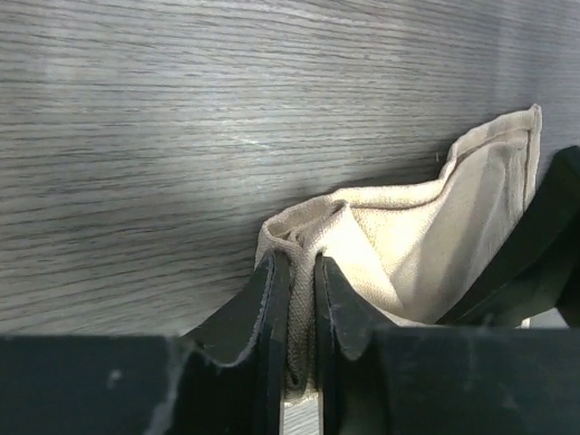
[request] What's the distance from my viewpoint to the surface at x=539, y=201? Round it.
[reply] 17 cm
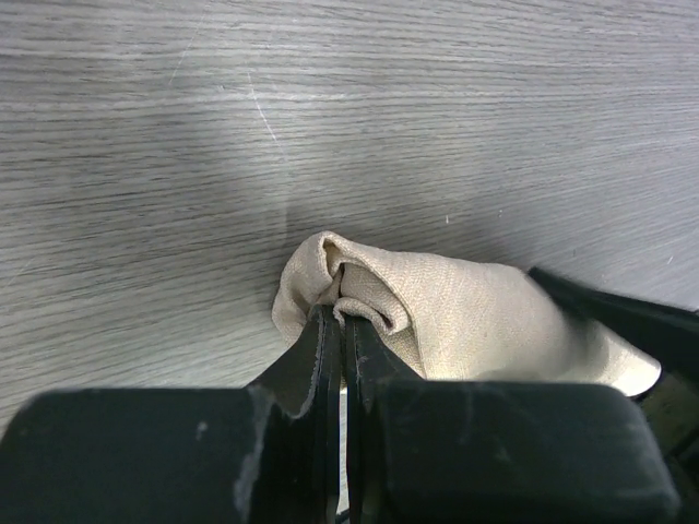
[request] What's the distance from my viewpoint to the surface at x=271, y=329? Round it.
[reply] 16 cm
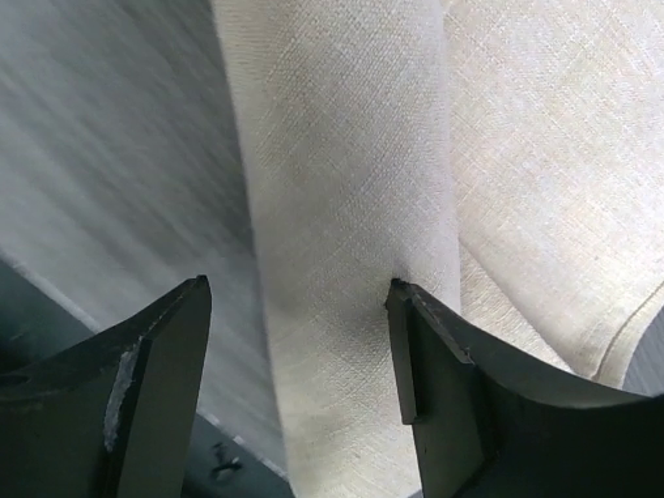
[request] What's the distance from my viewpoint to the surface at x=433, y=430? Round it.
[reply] 11 cm
